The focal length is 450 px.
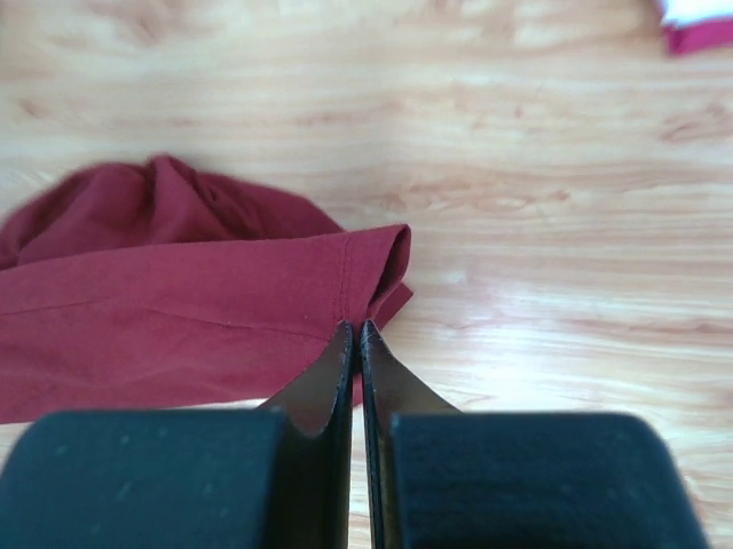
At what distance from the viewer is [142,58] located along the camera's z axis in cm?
45.3

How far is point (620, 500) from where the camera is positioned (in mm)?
30

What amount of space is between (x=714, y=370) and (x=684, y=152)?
0.602 ft

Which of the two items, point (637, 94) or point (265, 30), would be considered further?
point (265, 30)

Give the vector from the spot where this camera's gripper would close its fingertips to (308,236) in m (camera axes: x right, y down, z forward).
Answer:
(-0.048, -0.054, 0.263)

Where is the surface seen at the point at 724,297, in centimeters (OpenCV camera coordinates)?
(30.1, 2.1, 36.3)

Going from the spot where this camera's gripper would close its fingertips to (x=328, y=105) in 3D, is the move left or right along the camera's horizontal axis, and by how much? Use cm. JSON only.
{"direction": "left", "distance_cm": 3.1}

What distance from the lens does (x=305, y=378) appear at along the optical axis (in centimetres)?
9.5

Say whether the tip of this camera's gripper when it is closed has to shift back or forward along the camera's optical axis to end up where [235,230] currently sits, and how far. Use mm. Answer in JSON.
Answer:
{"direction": "forward", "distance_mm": 268}

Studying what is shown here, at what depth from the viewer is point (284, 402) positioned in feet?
0.270

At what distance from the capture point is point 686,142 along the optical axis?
369 mm

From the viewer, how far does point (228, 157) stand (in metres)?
0.437

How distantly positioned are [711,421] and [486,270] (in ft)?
0.727

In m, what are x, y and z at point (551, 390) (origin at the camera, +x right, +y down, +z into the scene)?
(0.166, 0.103, 0.385)

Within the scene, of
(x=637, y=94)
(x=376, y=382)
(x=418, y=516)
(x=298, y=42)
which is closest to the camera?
(x=418, y=516)

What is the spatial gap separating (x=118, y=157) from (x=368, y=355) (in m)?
0.452

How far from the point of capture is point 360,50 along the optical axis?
416 millimetres

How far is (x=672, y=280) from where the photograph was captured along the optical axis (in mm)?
370

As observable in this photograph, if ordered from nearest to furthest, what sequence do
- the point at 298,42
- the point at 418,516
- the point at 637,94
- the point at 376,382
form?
1. the point at 418,516
2. the point at 376,382
3. the point at 637,94
4. the point at 298,42

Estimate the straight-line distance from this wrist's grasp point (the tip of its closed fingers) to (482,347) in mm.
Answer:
273

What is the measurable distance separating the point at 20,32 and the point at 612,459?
65.3cm

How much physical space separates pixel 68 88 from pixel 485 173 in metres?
0.443

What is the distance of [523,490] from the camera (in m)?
0.030

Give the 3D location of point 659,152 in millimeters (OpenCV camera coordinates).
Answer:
(253, -102, 372)

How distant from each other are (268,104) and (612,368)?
396 millimetres

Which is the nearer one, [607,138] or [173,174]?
[607,138]

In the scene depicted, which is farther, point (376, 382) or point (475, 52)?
point (475, 52)
